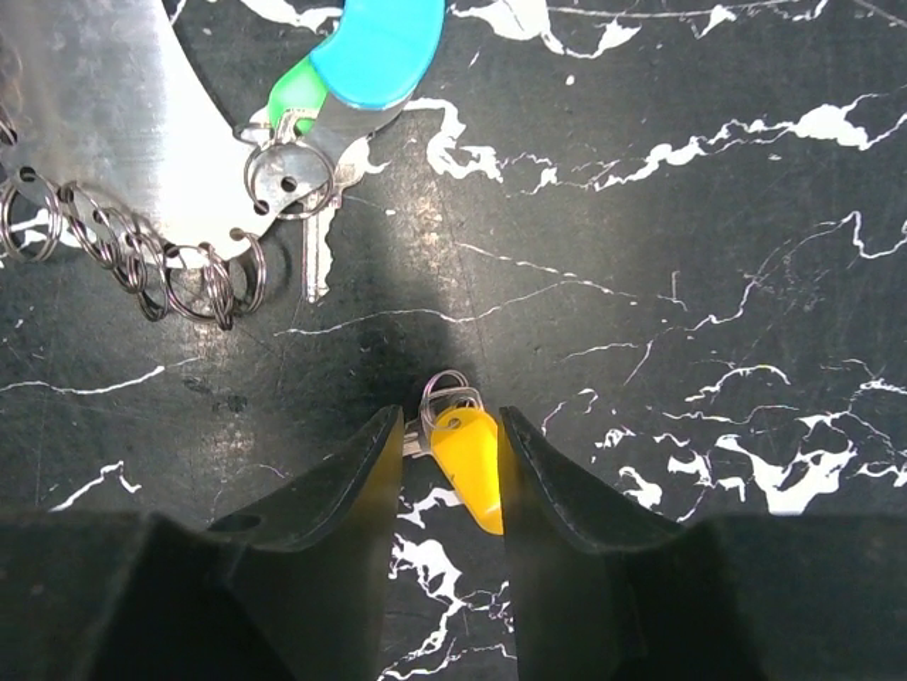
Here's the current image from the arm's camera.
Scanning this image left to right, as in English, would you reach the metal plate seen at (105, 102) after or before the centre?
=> before
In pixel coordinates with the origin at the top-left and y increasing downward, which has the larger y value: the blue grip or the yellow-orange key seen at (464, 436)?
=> the yellow-orange key
